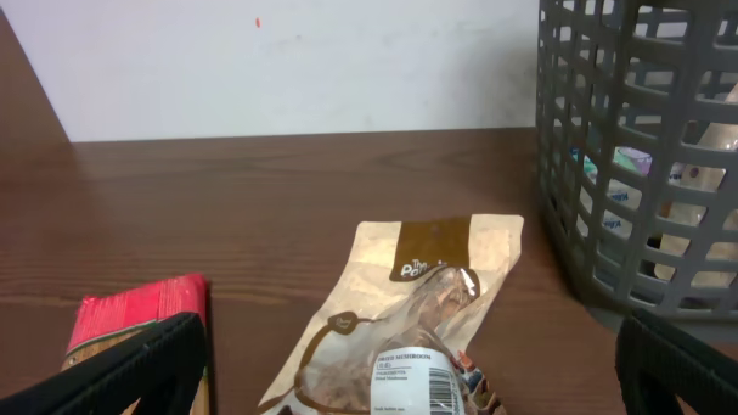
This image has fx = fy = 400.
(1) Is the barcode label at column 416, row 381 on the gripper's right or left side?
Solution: right
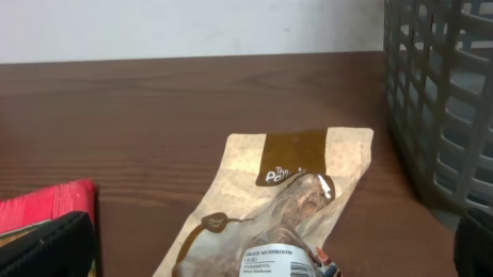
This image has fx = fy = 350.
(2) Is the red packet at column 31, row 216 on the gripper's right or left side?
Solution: left
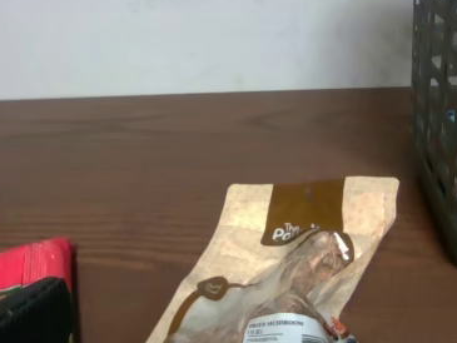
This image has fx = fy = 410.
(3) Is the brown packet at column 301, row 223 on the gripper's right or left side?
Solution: right
